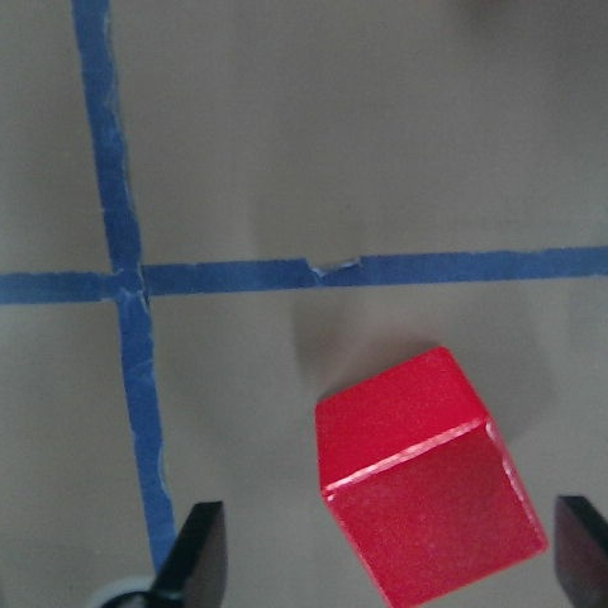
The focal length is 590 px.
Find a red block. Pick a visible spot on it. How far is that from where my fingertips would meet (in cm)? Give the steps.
Where the fingertips would meet: at (385, 517), depth ~ 16.0 cm
Red block: at (422, 490), depth ~ 15.5 cm
Ahead = object depth - fingertip depth = 15.5 - 16.0 = -0.5 cm
Right of the fingertips ~ 0.9 cm
Down from the fingertips ~ -0.9 cm
Total distance = sqrt(ahead**2 + right**2 + down**2) = sqrt((-0.5)**2 + 0.9**2 + (-0.9)**2) = 1.4 cm
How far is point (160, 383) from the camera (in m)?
0.190
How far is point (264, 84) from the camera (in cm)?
16.3
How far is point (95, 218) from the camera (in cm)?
17.1
